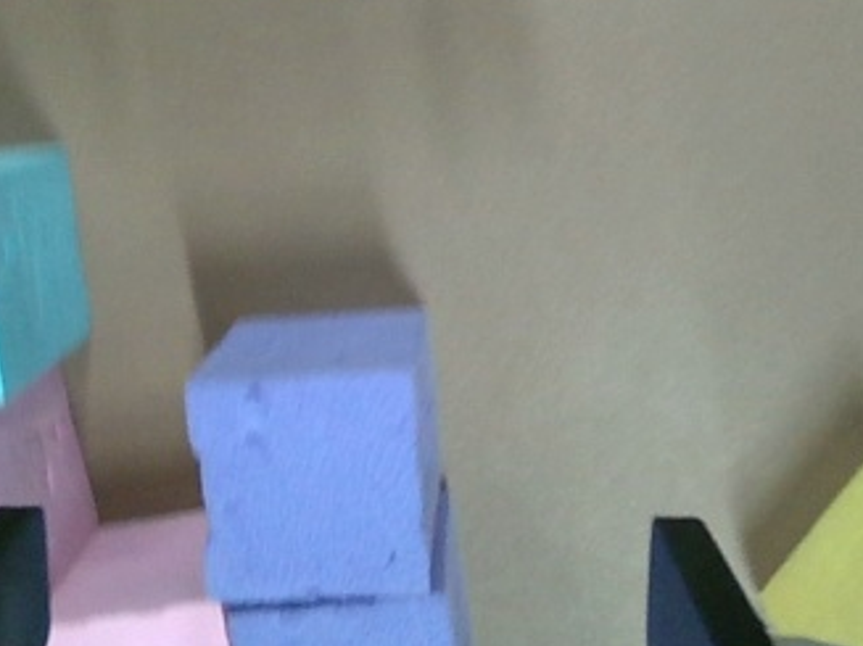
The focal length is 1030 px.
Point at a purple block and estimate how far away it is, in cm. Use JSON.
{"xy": [310, 407], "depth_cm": 25.1}
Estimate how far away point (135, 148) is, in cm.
31.0
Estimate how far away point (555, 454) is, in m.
0.317
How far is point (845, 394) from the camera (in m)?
0.311
